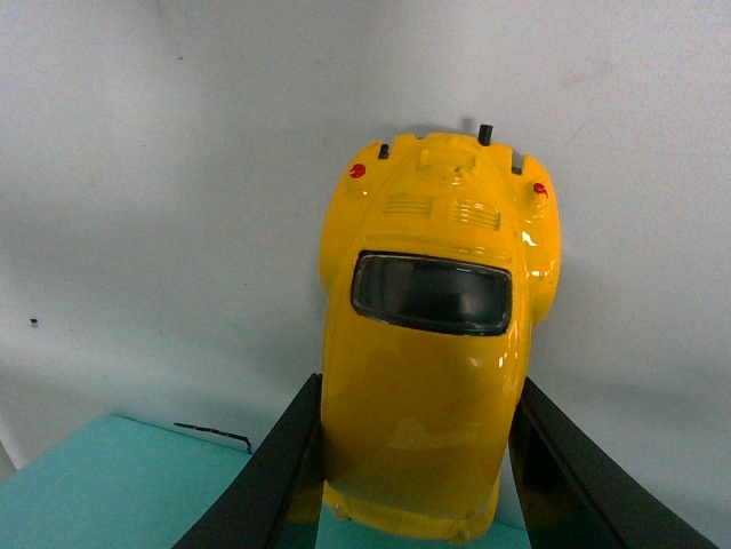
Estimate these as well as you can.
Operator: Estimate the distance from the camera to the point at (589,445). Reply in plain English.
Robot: That's 7.3 cm.
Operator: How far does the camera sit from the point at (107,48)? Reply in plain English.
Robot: The camera is 12.0 cm from the point at (107,48).
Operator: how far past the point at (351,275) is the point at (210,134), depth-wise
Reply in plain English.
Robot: My estimate is 4.4 cm.
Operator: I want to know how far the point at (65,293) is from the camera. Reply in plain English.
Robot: Approximately 17.5 cm.
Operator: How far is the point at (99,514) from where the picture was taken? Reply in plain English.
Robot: Looks like 14.4 cm.
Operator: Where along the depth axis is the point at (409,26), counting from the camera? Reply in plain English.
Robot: About 9.5 cm from the camera.
